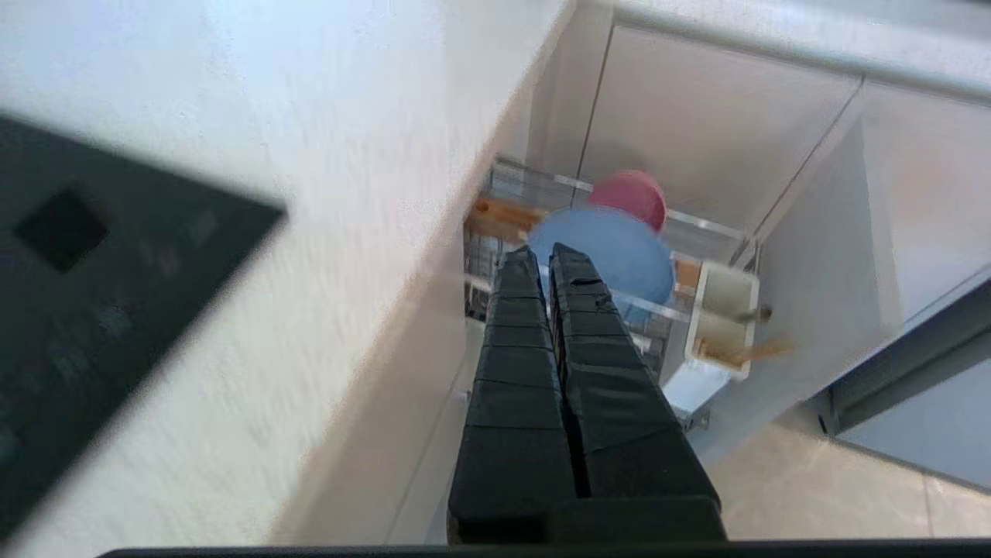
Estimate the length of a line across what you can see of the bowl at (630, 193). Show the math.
Physical size ~ 9.6 cm
Edges: (601, 180), (666, 209)
Size in the image = sqrt((666 - 601)**2 + (209 - 180)**2) = 71 px
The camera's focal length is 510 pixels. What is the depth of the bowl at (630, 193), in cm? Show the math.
Distance = focal length * physical size / size in the image = 510 * 9.6 / 71 = 69.0 cm
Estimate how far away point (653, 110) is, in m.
0.735
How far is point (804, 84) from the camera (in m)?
0.627
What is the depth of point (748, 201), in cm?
80.5
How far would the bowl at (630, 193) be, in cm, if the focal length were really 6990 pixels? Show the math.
Distance = focal length * physical size / size in the image = 6990 * 9.6 / 71 = 945.1 cm
